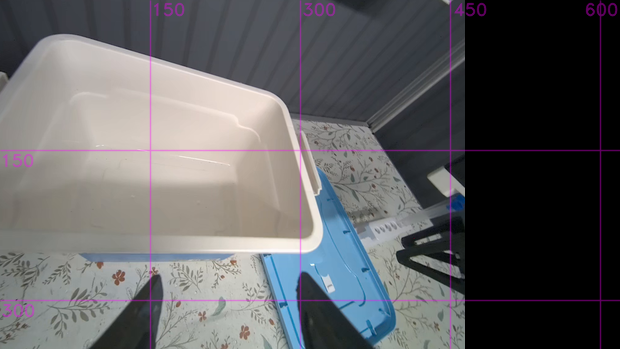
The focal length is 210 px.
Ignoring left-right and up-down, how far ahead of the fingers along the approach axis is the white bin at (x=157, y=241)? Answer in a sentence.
The approach-axis offset between the TCP and the white bin at (x=157, y=241) is 6.6 cm.
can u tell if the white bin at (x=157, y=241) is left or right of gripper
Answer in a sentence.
Relative to the gripper, the white bin at (x=157, y=241) is on the left.
